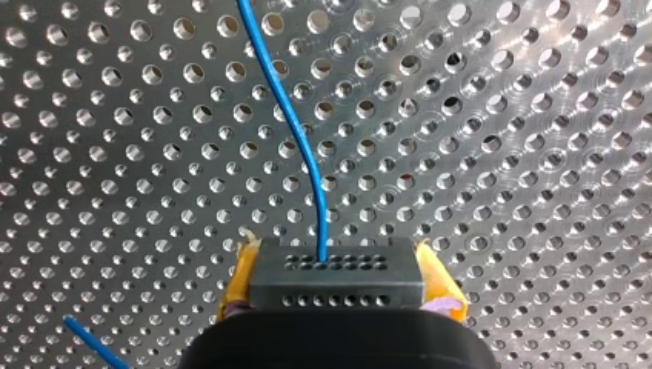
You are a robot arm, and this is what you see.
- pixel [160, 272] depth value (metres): 0.284
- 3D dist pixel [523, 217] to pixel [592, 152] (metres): 0.046
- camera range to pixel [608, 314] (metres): 0.277
